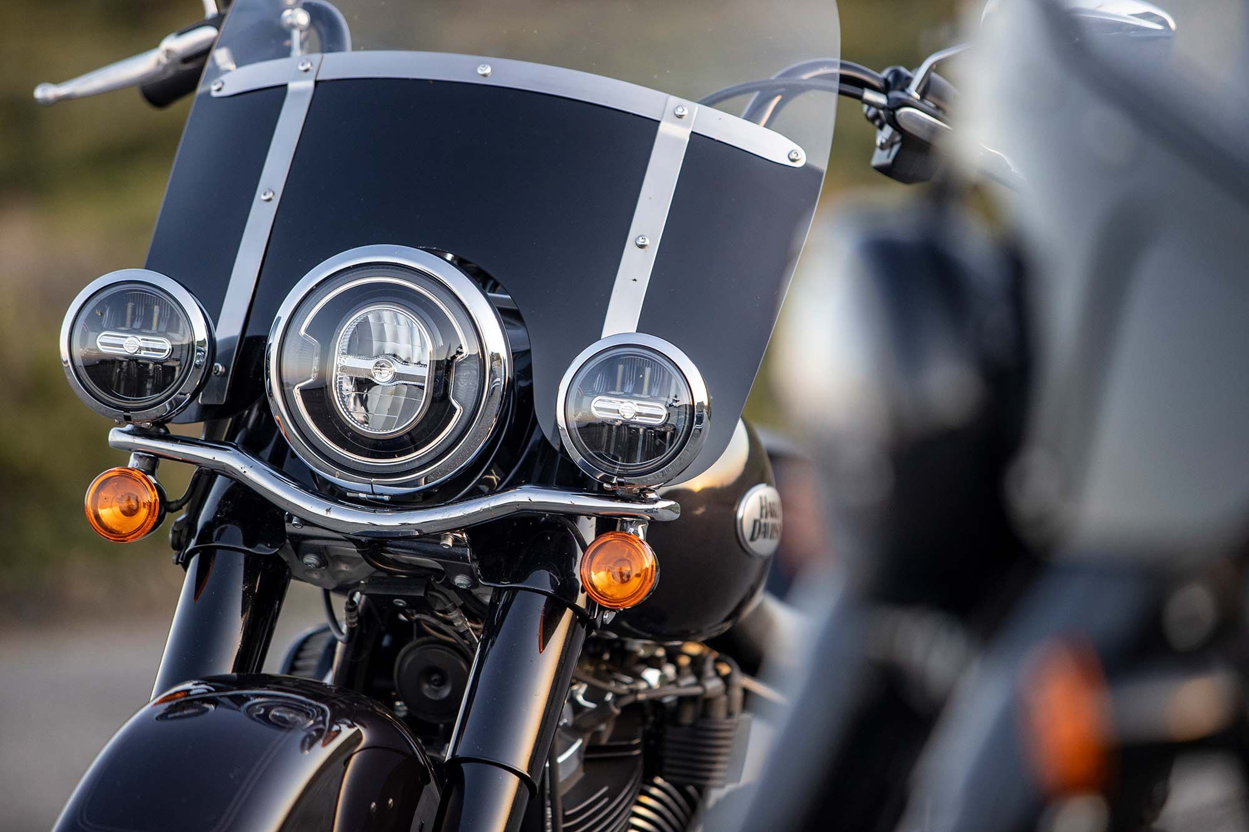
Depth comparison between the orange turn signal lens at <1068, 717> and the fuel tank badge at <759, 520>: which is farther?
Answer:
The fuel tank badge
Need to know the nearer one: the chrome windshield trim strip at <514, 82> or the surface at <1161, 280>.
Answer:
The surface at <1161, 280>
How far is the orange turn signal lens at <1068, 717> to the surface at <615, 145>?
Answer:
0.62 m
